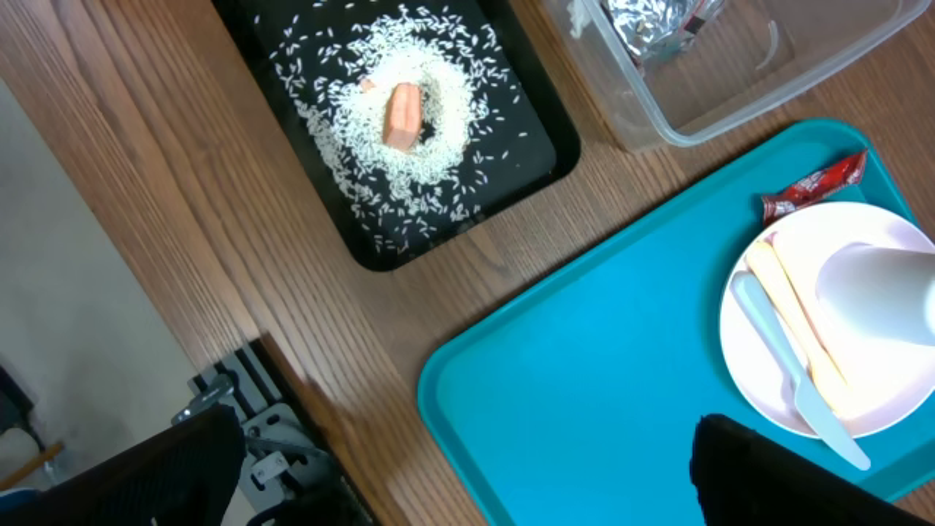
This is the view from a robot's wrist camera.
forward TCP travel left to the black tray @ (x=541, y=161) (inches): 12.0
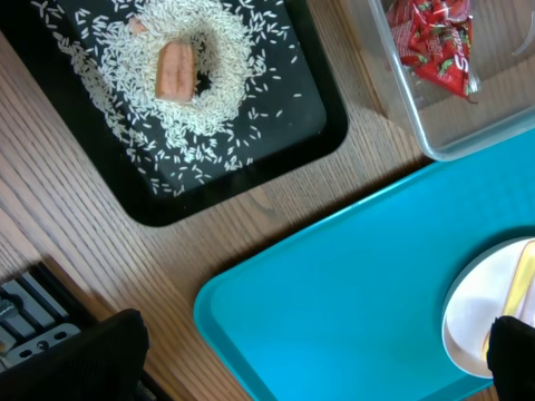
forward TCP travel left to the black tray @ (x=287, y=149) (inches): 9.1
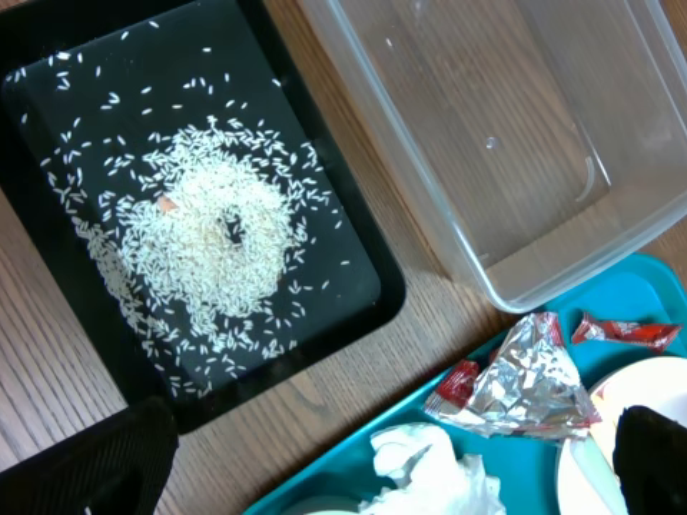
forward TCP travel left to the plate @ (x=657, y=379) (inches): 8.7
